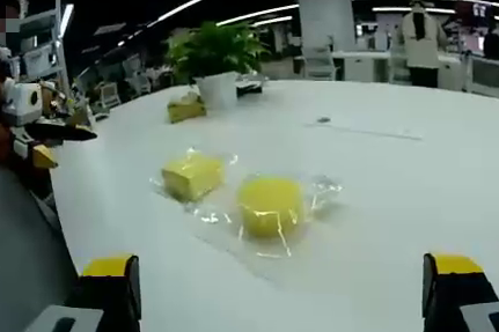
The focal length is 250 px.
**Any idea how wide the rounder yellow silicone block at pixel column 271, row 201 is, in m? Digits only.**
0.068

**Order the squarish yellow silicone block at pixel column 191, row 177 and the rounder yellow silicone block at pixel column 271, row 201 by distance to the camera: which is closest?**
rounder yellow silicone block

